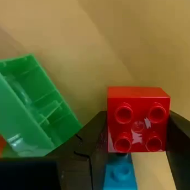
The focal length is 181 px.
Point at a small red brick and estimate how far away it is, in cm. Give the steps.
Position in the image: (138, 127)
Edge pixels: (138, 86), (138, 152)
Size in pixels = 152 - 86 = 66 px
Actual size ≈ 3.7 cm
Distance from the camera = focal length × actual size / size in pixels = 181 × 3.7 / 66 = 10.1 cm
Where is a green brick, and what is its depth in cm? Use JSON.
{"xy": [17, 110], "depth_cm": 7.7}
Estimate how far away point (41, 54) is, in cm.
10.5
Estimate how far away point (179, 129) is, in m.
0.082
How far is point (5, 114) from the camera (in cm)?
7.7
